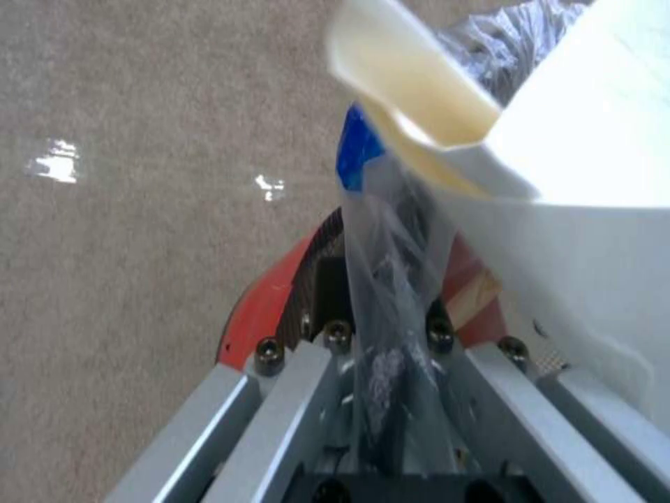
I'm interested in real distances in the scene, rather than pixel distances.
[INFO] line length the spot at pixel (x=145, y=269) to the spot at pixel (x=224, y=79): 10.0 in
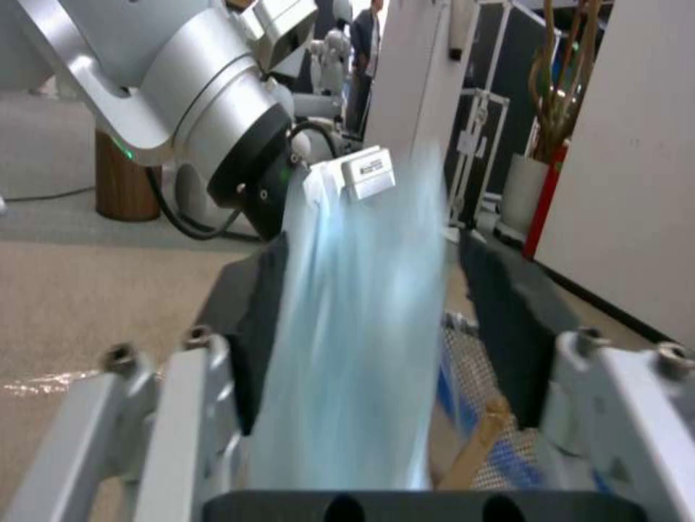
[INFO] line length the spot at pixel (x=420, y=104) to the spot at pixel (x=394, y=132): 9.5 in
